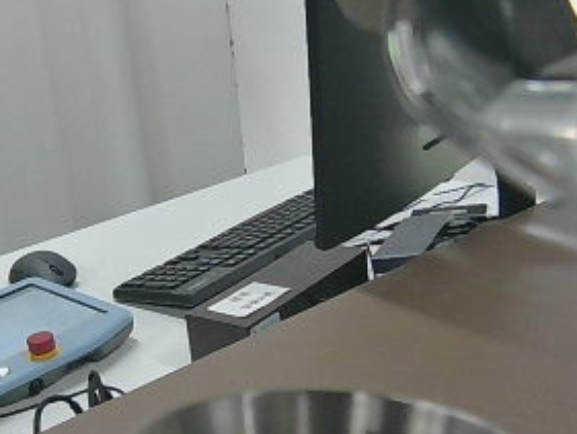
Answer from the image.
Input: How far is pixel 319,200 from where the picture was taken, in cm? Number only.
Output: 88.9
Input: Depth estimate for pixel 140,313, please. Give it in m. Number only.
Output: 1.123
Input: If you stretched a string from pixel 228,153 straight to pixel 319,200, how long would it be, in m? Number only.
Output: 1.609
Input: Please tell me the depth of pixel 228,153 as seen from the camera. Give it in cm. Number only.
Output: 248.1
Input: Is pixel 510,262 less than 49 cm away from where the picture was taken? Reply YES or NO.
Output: NO.
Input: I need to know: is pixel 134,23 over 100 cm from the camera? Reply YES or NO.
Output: YES.
